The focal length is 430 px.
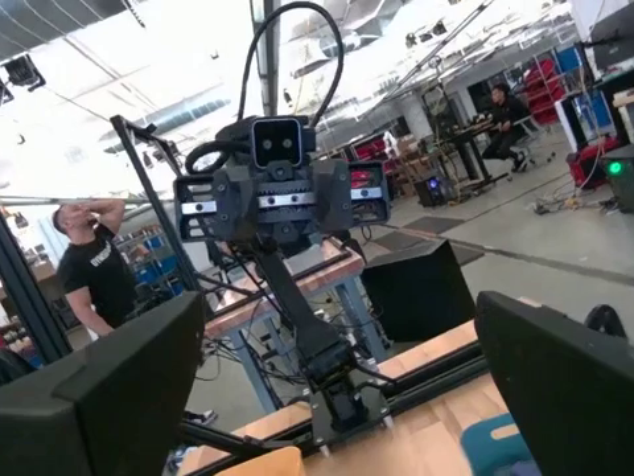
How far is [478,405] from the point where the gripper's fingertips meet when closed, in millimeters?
585

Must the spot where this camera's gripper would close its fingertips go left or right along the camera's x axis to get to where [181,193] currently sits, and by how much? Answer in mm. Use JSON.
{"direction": "left", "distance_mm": 125}

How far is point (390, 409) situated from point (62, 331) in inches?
20.48

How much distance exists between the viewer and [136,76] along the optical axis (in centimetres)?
405.5

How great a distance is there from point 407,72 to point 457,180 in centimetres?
156.5

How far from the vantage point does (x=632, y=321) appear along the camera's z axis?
6.748 ft

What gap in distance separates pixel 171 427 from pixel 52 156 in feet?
16.50

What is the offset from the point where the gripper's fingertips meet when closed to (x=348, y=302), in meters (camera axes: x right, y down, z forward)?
(0.141, 0.291, 1.964)

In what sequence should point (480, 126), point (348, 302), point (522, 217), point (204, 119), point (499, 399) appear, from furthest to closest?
point (480, 126) > point (204, 119) > point (522, 217) > point (348, 302) > point (499, 399)

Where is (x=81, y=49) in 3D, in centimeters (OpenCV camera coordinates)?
(-188.8, -150.8, 334.7)

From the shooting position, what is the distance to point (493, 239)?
4.10 meters

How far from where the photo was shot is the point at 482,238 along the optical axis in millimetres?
4283

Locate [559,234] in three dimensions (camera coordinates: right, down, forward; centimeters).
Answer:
(198.8, -2.8, 352.9)

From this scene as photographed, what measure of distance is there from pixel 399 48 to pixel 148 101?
296.8cm

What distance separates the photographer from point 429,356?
2.555 feet

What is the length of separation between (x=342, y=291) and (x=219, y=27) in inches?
111.94

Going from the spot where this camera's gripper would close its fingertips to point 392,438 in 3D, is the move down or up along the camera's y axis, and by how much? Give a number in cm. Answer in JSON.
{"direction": "down", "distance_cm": 27.0}

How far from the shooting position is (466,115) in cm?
536.8

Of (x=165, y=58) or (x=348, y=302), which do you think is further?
(x=165, y=58)

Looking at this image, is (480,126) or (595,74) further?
(480,126)

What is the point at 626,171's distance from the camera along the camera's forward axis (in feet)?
10.48

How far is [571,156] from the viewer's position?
4.42 m

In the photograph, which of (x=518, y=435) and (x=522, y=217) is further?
(x=522, y=217)

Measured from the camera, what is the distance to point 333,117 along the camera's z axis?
524.7 centimetres

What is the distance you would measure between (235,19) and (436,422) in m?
3.85

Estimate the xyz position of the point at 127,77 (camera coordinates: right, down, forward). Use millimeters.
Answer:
(-1797, -1522, 3985)

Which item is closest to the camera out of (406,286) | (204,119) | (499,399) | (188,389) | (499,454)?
(188,389)
